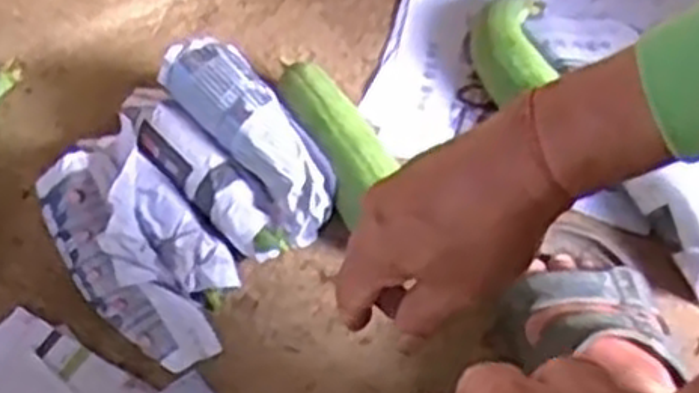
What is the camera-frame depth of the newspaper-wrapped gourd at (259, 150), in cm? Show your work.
Opposite edges: (180, 42), (326, 223)
True size across the line of sight ≈ 19.2 cm
Apparent size = √((326 - 180)² + (223 - 42)²) = 233 px
Focal length ≈ 1020 px
Distance = focal length · true size / apparent size = 1020 · 19.2 / 233 = 84.1 cm
